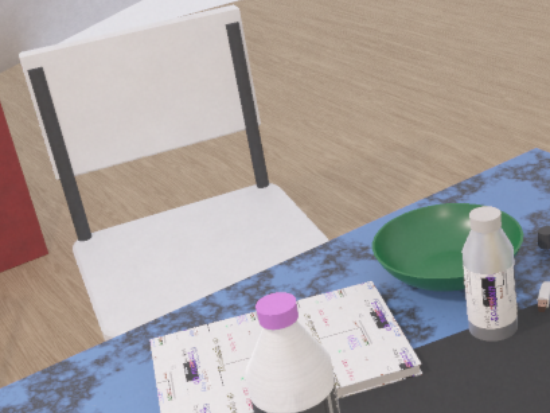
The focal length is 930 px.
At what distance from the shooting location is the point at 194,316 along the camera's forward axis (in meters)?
1.055

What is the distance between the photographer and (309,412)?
27.54 inches

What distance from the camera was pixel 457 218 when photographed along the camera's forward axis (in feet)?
3.589

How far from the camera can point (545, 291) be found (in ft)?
3.127

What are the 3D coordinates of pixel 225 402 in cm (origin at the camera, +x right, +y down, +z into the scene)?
(-4.6, 18.4, 88.6)

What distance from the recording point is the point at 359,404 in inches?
34.11

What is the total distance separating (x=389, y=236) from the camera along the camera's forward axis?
1.076 m

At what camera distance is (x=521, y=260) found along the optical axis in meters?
1.038

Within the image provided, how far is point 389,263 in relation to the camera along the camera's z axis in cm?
104.4

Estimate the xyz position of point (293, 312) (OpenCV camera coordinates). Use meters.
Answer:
(0.014, 0.078, 0.687)

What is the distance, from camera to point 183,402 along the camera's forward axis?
2.948 feet
